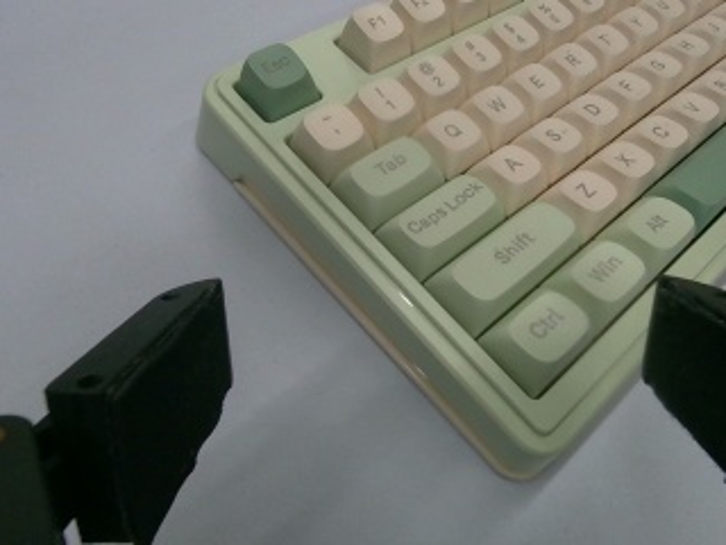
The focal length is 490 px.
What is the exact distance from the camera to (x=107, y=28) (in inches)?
8.42

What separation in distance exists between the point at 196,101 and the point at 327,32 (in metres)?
0.060

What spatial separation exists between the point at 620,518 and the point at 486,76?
0.128 m

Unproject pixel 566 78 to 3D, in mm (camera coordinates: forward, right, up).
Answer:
(155, 66, 63)

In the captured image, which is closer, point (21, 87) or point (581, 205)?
point (581, 205)

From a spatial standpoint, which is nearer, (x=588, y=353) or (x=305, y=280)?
(x=588, y=353)

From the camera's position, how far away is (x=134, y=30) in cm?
21.4

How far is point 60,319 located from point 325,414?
80 millimetres

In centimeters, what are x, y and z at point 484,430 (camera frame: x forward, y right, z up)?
(11.2, 2.8, -3.6)

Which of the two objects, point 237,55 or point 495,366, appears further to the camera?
point 237,55

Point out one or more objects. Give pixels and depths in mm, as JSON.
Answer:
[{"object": "keyboard", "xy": [495, 171], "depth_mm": 132}]

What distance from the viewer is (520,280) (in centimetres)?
11.6

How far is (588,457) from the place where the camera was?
0.397 ft

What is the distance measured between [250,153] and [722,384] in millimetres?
120

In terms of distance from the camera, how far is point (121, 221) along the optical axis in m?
0.159

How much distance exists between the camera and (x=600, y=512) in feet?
0.375

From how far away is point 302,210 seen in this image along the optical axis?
0.132 m

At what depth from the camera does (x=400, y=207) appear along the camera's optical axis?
0.129 m
